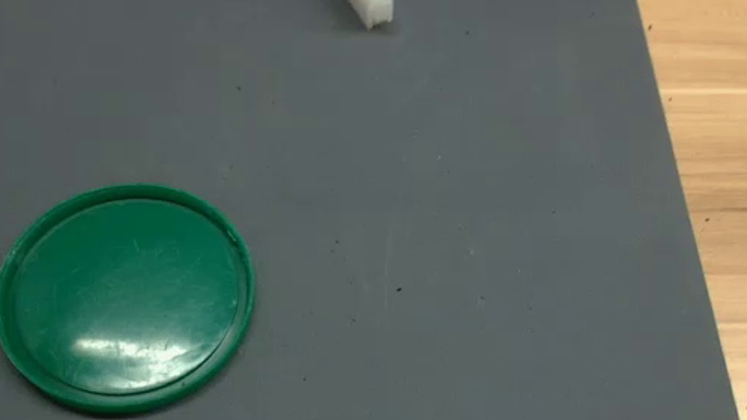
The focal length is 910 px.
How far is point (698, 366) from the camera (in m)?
0.31
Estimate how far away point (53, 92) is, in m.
0.36
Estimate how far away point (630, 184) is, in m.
0.35
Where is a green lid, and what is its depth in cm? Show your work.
Position in the image: (127, 291)
Edge pixels: (9, 356), (240, 240)
Size in the image = √((240 − 9)² + (356 − 240)²) = 258 px
Actual size ≈ 8.6 cm
Distance = focal length × actual size / size in the image = 910 × 8.6 / 258 = 30.3 cm
